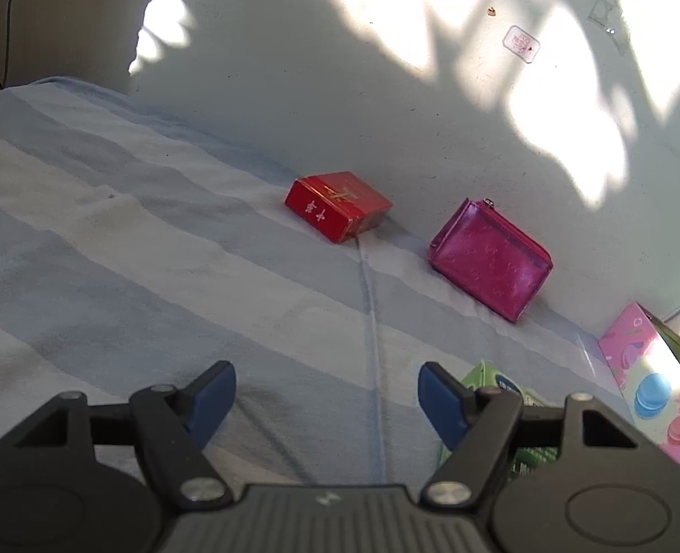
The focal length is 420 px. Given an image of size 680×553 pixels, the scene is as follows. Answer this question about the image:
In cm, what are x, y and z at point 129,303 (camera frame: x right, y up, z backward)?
(-9.6, -1.3, -17.4)

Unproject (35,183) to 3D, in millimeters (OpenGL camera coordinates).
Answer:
(-182, 55, -198)

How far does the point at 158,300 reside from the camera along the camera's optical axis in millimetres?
184

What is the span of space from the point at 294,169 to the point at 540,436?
0.350 metres

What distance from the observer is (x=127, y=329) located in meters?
0.163

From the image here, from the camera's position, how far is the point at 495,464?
2.78 inches

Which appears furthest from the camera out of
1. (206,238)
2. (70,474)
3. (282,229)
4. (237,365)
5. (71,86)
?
(71,86)

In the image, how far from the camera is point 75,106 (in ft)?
0.960

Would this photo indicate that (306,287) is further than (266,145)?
No

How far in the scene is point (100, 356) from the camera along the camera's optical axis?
0.146 m

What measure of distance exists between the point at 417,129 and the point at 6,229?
1.106 ft

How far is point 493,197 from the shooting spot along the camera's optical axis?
39.5 centimetres

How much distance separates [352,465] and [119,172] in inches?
9.18

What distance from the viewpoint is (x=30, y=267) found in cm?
15.6

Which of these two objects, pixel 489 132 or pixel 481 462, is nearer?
pixel 481 462

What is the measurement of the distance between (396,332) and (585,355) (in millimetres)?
269

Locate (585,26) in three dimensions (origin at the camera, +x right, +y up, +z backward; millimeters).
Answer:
(232, 232, -289)

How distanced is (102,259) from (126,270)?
0.015 meters

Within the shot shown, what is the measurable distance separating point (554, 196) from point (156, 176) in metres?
0.369

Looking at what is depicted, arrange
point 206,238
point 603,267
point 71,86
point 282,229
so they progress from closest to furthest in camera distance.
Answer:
point 206,238 < point 282,229 < point 71,86 < point 603,267

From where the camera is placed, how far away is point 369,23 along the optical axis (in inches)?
12.57

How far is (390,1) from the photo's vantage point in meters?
0.306

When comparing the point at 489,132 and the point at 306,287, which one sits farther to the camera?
the point at 489,132
